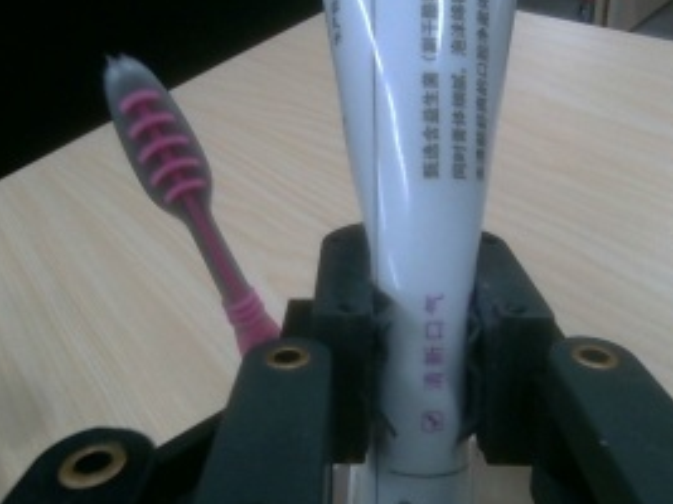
The spot at pixel (586, 381) appears at a camera distance of 0.063 metres.
When the spot at pixel (583, 109) and the toothbrush at pixel (182, 200) are compared by camera distance, the farther is the spot at pixel (583, 109).
The spot at pixel (318, 21) lies at roughly 0.565 metres from the camera.
distance from the toothbrush at pixel (182, 200) to the spot at pixel (64, 432) is roughly 0.222 metres
A string stretched from the spot at pixel (318, 21) to the spot at pixel (109, 275) would measure 0.357 metres.
